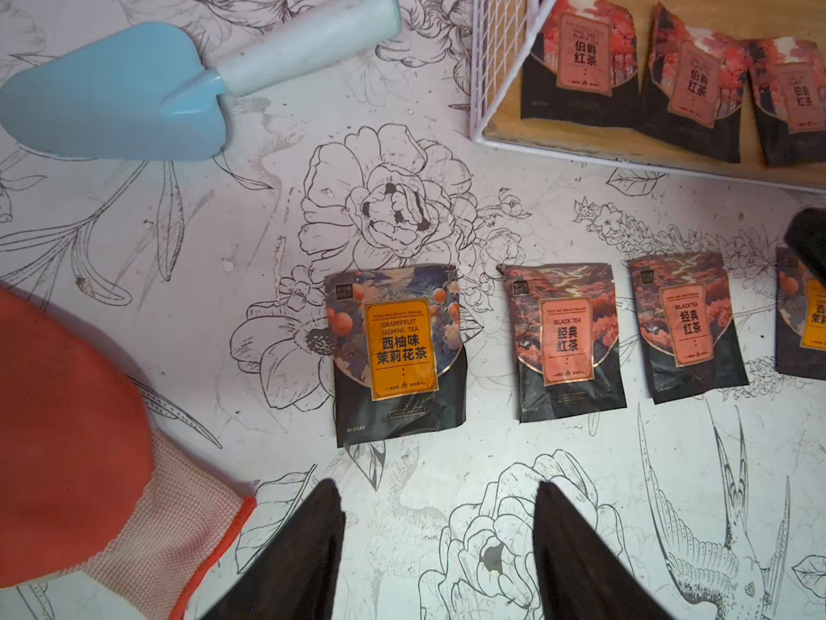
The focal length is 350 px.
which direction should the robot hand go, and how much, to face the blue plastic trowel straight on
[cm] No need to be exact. Left 16 cm, up 10 cm
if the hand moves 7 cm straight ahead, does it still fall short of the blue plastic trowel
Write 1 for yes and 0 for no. 1
